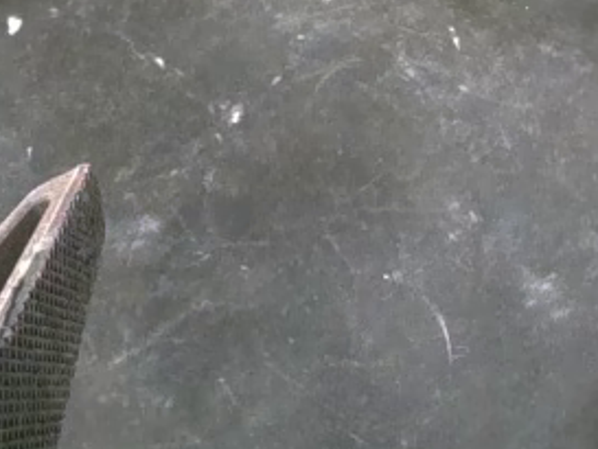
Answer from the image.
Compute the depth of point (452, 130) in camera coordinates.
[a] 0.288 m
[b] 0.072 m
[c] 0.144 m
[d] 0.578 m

[a] 0.288 m

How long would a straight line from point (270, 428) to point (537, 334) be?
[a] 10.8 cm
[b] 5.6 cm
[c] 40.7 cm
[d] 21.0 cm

[a] 10.8 cm

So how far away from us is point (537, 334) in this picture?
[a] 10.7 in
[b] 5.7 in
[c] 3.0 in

[a] 10.7 in

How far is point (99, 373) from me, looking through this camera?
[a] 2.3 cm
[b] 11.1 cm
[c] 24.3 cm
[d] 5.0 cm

[c] 24.3 cm

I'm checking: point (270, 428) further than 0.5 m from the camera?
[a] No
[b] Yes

[a] No

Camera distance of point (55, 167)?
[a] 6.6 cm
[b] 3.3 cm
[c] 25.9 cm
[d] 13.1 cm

[c] 25.9 cm

